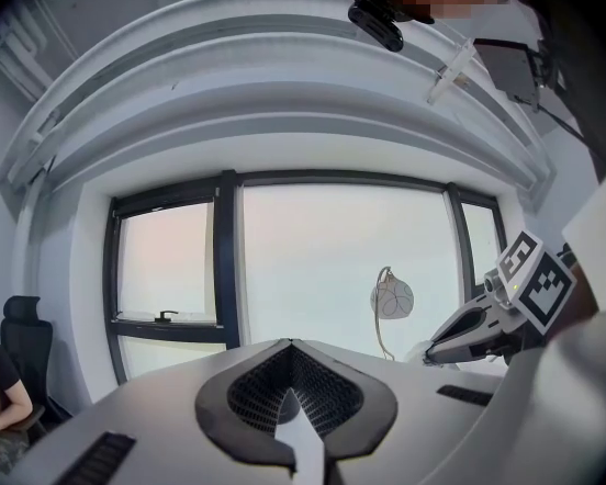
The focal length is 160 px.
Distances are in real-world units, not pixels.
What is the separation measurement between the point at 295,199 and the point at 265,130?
41.2 centimetres

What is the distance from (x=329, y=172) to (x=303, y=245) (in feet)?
1.589

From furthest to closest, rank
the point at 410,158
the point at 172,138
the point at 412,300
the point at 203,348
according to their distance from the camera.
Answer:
the point at 410,158 → the point at 203,348 → the point at 172,138 → the point at 412,300

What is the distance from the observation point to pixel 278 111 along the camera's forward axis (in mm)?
726

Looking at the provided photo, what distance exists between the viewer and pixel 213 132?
2.138 feet

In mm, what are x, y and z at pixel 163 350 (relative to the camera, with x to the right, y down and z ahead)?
(-836, 638, 672)

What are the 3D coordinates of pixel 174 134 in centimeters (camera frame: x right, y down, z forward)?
(-63.6, -57.3, 63.5)

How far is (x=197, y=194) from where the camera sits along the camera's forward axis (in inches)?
33.29

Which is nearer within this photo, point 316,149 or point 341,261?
point 316,149

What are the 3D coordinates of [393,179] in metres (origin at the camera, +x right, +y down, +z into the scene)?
(0.625, -0.442, 1.067)

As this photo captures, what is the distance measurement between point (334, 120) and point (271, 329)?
1.143 metres

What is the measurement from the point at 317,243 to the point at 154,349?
1.211 m

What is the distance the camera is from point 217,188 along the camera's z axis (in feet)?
2.827

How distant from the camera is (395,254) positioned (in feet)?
3.218

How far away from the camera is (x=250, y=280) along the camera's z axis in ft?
2.783

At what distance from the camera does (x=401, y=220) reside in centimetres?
103.9

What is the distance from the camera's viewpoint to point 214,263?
0.771 meters

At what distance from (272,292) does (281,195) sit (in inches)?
22.03

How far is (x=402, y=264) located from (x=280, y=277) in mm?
757

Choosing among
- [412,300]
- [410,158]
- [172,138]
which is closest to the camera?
[412,300]

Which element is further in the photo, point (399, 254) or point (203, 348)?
point (399, 254)

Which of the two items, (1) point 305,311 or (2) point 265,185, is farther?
(2) point 265,185

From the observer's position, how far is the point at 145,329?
651 millimetres
